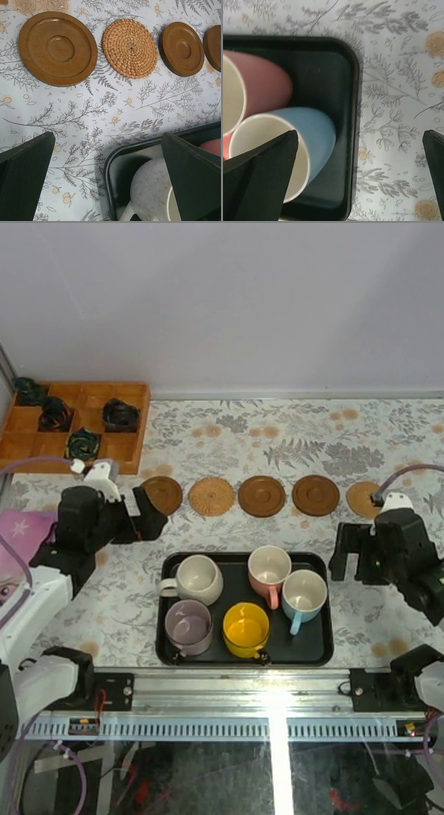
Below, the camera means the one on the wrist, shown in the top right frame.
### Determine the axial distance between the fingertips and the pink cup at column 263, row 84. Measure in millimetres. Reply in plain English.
In the pointing direction, the distance still to close between the jaws and the pink cup at column 263, row 84 is 75 millimetres.

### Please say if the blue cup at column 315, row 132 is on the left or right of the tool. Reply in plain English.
The lateral correction needed for the blue cup at column 315, row 132 is to the left.

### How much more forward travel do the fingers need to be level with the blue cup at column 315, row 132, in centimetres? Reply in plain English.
Ignoring sideways offset, the blue cup at column 315, row 132 is ahead of the fingertips along the gripper's axis by 3.3 centimetres.

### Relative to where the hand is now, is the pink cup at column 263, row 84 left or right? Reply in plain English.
Relative to my fingers, the pink cup at column 263, row 84 is on my left.

